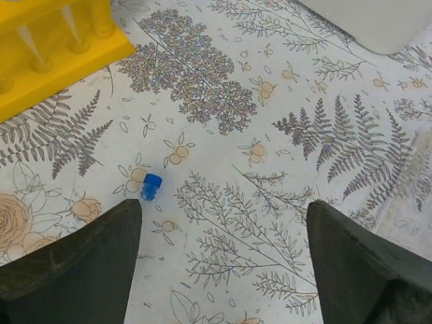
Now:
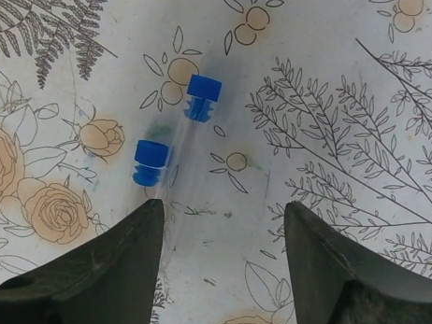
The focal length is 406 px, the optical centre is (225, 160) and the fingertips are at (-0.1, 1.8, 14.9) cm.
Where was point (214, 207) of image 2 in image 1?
[153, 253]
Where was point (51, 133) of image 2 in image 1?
[54, 205]
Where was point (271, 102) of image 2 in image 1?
[188, 194]
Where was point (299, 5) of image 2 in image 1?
[203, 146]
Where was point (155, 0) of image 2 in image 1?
[127, 139]
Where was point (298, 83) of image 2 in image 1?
[203, 184]
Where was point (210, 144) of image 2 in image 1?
[153, 215]
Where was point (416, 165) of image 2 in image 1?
[269, 231]
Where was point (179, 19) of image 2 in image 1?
[139, 149]
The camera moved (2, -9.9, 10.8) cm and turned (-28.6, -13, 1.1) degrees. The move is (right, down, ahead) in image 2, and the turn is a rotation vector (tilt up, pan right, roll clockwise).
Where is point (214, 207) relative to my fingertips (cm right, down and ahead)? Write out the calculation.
Same point in image 1: (153, 253)
Lens distortion: small
Without the rotation = (153, 253) rotated by (28.6, 13, -1.1) degrees = (247, 46)
Disparity in y = 46 - 207 = -161 px
Pixels from centre = 46 - 160 = -114 px
Depth = (focal length * move down - pixels from centre * move ahead) / disparity = (406 * (-9.9) - (-114) * 10.8) / (-161) = (-4019.4 - (-1231.2)) / (-161) = -2788.2 / (-161) = 17.3 cm
Right of the camera = (x - centre x) * depth / focal length = (214 - 225) * 17.3 / 406 = -0.5 cm
Down from the camera = (y - centre y) * depth / focal length = (207 - 160) * 17.3 / 406 = 2.0 cm
Offset = (right, down, depth) - fingertips = (-0.5, 2.0, 17.3) - (-0.1, 1.8, 14.9) = (-0.4, 0.2, 2.4) cm
Would closing now pinch that exact spot? no
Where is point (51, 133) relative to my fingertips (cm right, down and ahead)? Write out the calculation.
Same point in image 1: (54, 205)
Lens distortion: small
Without the rotation = (54, 205) rotated by (28.6, 13, -1.1) degrees = (147, -1)
Disparity in y = -1 - 133 = -134 px
Pixels from centre = -1 - 160 = -161 px
Depth = (focal length * move down - pixels from centre * move ahead) / disparity = (406 * (-9.9) - (-161) * 10.8) / (-134) = (-4019.4 - (-1738.8)) / (-134) = -2280.6 / (-134) = 17.0 cm
Right of the camera = (x - centre x) * depth / focal length = (51 - 225) * 17.0 / 406 = -7.3 cm
Down from the camera = (y - centre y) * depth / focal length = (133 - 160) * 17.0 / 406 = -1.1 cm
Offset = (right, down, depth) - fingertips = (-7.3, -1.1, 17.0) - (-0.1, 1.8, 14.9) = (-7.2, -2.9, 2.1) cm
Would closing now pinch that exact spot? no
